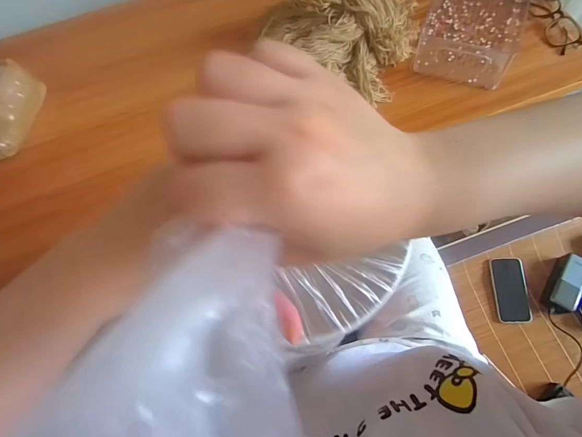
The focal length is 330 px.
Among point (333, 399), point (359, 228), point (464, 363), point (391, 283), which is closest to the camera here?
point (359, 228)

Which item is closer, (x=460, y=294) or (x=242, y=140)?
(x=242, y=140)

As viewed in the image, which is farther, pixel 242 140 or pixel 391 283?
pixel 391 283

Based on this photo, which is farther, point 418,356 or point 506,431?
point 418,356

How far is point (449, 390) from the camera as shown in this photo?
27.4 centimetres

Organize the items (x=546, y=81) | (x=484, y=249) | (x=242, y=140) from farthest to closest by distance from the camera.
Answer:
1. (x=484, y=249)
2. (x=546, y=81)
3. (x=242, y=140)

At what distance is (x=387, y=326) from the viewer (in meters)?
0.60

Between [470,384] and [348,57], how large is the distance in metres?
0.51

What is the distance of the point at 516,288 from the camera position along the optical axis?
0.71 metres

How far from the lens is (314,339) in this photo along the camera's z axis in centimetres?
20.0

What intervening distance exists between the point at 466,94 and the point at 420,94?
0.245 feet

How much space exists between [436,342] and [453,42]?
54.1cm

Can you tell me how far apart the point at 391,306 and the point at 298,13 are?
1.771ft

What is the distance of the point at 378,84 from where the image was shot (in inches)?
21.66

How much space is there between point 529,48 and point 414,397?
0.61 meters

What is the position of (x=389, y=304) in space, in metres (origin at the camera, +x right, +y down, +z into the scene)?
(0.189, 0.163, 0.606)

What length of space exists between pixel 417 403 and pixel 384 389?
4.0 cm

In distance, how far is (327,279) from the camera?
197mm

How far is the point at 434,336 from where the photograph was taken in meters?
0.56

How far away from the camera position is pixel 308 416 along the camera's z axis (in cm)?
32.1

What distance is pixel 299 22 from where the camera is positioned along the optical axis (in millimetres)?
547

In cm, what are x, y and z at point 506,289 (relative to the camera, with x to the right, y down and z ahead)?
(50.2, 16.5, 71.3)

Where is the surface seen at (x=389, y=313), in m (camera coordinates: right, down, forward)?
(0.189, 0.179, 0.606)
